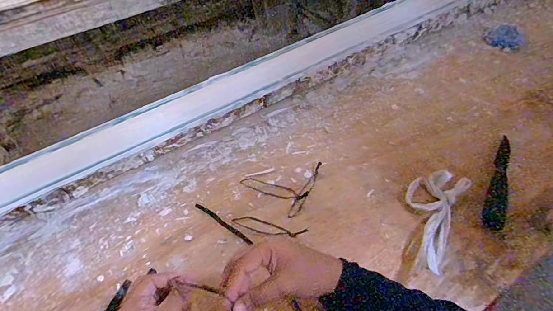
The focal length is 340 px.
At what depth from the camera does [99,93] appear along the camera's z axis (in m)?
2.34

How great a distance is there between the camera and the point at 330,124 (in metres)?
0.66

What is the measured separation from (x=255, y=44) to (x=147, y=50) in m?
0.77

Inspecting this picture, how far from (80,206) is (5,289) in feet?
0.48

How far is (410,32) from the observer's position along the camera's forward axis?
784mm

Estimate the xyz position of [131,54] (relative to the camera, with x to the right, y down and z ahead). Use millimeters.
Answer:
(-1001, -695, 2362)

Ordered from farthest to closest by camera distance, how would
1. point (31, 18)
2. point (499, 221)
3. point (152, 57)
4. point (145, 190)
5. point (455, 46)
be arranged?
point (152, 57), point (31, 18), point (455, 46), point (145, 190), point (499, 221)

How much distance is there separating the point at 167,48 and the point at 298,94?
2015mm

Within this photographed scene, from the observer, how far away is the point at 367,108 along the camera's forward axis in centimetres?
68.0

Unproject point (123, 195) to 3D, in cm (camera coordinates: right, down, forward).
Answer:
(-25.8, 6.8, 57.7)

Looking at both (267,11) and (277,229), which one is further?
(267,11)

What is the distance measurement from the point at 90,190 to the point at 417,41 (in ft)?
2.46

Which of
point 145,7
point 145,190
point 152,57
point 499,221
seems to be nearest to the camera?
point 499,221

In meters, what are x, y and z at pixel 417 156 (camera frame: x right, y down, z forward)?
(0.239, 0.002, 0.579)

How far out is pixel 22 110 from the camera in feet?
6.91

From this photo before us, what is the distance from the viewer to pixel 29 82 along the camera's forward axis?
83.11 inches

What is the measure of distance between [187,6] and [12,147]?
1414mm

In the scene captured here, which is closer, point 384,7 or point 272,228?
point 272,228

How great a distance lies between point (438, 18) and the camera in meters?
0.82

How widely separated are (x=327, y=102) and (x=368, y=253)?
33.3 centimetres

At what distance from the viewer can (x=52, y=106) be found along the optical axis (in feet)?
7.27

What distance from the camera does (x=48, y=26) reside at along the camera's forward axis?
4.048ft

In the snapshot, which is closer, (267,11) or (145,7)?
(145,7)
